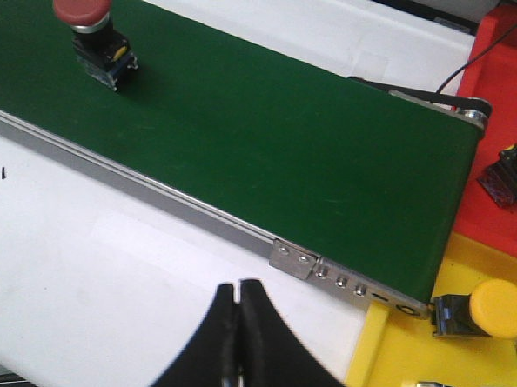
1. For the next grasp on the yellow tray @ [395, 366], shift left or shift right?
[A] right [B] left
[A]
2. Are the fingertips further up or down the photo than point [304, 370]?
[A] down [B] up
[B]
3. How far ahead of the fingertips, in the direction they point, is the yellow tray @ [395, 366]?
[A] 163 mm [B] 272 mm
[A]
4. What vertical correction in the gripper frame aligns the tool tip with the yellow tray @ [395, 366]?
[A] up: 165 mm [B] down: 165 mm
[B]
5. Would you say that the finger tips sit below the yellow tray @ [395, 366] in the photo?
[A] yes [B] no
[B]
